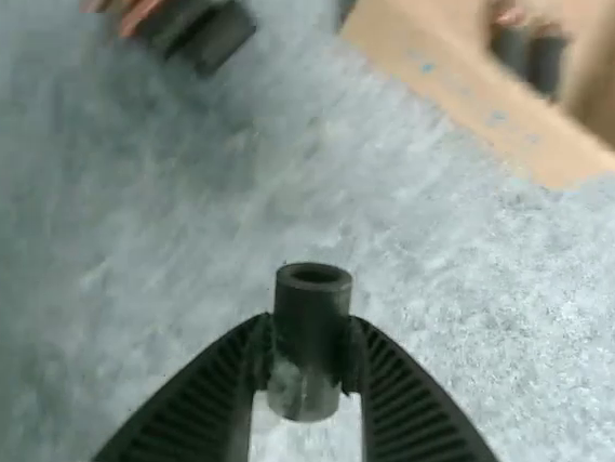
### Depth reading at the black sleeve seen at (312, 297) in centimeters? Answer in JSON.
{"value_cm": 11.7}

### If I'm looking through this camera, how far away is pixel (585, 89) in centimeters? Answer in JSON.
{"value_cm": 28.5}

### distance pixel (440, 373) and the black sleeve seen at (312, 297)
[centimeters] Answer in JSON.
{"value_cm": 15.4}

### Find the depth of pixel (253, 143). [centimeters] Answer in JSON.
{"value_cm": 23.8}

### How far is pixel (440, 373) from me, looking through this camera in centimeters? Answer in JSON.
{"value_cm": 24.4}

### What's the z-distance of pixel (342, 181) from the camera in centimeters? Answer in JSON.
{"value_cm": 24.5}

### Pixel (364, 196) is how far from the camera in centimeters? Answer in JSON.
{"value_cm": 24.7}

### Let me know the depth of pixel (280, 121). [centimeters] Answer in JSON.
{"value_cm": 24.2}

